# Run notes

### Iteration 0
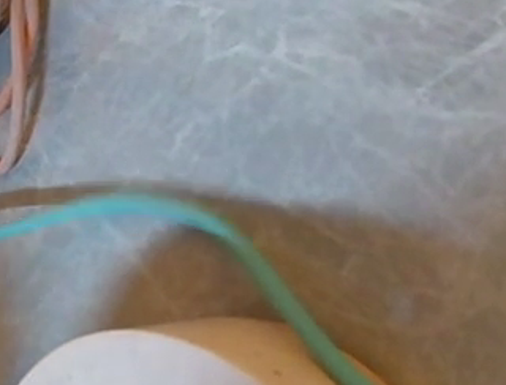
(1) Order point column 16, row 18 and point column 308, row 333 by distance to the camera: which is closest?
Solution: Looks like point column 308, row 333.
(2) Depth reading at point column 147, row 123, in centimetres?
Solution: Roughly 14 cm from the viewpoint.

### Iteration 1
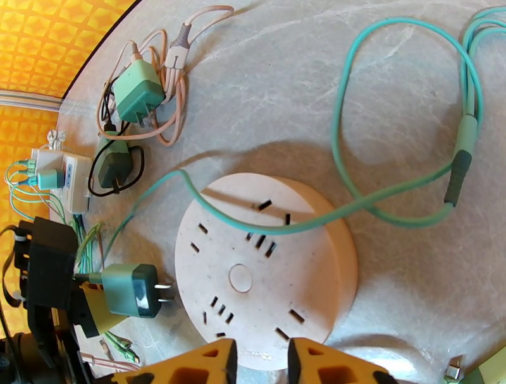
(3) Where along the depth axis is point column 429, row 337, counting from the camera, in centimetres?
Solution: It's about 10 cm away.
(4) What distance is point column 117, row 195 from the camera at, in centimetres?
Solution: Looks like 26 cm.
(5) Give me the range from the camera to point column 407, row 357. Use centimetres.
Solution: 10 cm.
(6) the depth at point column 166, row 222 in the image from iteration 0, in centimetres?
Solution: About 14 cm from the camera.
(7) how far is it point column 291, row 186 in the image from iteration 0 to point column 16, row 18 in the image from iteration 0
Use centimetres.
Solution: My estimate is 9 cm.
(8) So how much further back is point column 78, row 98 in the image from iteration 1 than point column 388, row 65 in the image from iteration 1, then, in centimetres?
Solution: Something like 30 cm.
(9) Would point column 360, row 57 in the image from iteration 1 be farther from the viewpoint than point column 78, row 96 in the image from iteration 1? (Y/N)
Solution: N.
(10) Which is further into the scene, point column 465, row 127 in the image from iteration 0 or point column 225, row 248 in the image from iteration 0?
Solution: The more distant is point column 225, row 248 in the image from iteration 0.
